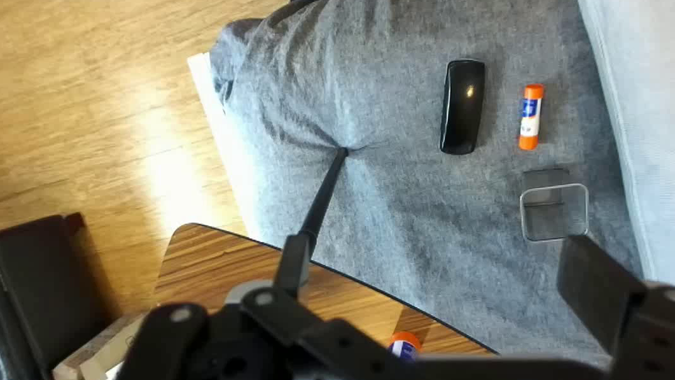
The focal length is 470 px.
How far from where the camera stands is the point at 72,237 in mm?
1625

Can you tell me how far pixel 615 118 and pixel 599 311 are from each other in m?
0.610

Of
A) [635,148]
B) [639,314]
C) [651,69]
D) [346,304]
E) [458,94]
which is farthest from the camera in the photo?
[458,94]

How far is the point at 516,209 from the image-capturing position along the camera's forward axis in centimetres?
80.5

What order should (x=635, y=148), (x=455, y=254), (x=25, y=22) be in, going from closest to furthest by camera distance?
(x=635, y=148) < (x=455, y=254) < (x=25, y=22)

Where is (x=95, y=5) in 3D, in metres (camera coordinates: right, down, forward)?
(-0.715, -0.546, 1.417)

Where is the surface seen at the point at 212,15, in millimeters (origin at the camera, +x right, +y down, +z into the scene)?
(-350, -490, 1336)

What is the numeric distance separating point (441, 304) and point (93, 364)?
107.8 cm

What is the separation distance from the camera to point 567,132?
2.443 ft

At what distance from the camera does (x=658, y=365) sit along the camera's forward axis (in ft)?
0.273

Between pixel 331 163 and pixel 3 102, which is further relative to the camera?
pixel 3 102

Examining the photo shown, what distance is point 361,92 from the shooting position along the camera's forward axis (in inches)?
32.23

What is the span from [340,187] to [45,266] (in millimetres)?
1099

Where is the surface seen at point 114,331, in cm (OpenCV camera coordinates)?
(-71.4, 45.3, 149.7)

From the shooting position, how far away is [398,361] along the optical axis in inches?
3.42

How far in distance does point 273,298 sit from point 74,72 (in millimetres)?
1634

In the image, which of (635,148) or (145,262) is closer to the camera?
(635,148)

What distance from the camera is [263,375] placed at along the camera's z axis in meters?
0.116

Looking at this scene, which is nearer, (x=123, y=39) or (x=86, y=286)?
(x=123, y=39)

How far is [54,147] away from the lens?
1.565m

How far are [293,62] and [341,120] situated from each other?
14.1 cm

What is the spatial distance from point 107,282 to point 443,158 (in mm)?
1331

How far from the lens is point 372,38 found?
2.622 ft
